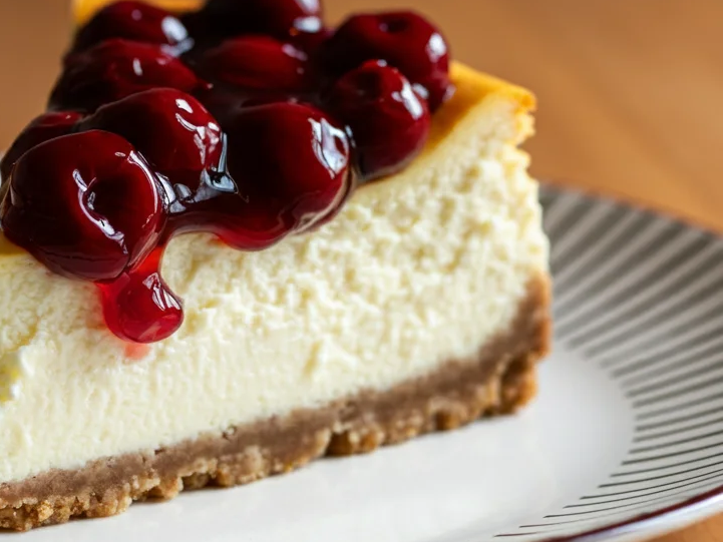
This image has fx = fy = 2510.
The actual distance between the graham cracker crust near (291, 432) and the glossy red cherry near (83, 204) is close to 0.06 meters.
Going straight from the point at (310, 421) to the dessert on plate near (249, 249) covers 0.03 meters.
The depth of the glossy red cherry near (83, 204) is 0.36 meters.
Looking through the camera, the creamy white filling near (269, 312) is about 0.39 meters away.
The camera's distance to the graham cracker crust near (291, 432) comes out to 0.40 meters.
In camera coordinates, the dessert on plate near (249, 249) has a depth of 0.39 meters.
